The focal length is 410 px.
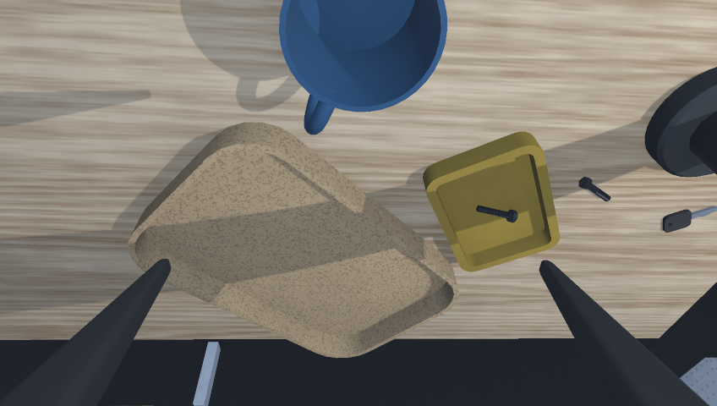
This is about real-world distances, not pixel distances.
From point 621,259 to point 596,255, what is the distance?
30 mm

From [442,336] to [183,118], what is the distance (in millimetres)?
393

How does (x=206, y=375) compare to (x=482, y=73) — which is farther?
(x=206, y=375)

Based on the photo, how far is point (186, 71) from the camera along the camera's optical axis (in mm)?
281

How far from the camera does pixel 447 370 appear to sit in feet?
6.847

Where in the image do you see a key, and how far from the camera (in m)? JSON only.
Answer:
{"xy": [683, 218], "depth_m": 0.392}

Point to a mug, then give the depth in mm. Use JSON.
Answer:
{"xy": [360, 52], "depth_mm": 269}

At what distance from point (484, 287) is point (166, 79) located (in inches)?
14.45

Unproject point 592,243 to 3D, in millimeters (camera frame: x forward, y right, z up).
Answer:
(415, 234, -40)

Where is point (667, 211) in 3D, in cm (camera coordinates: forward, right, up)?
(39.0, 29.1, -0.8)

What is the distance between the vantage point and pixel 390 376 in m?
2.104

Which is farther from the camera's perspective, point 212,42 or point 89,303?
point 89,303

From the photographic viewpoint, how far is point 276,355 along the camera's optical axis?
1.917 metres

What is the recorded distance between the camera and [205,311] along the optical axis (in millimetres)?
466

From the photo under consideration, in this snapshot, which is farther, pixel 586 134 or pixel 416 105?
pixel 586 134

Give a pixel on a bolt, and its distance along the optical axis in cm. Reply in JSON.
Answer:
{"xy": [507, 215], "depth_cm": 36.9}

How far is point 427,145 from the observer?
0.329m

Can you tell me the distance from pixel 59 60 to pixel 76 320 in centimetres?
32.1

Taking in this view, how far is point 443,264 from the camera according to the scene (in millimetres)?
403

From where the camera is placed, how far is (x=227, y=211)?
36.2 centimetres

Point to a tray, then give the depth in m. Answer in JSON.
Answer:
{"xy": [292, 245], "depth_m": 0.395}
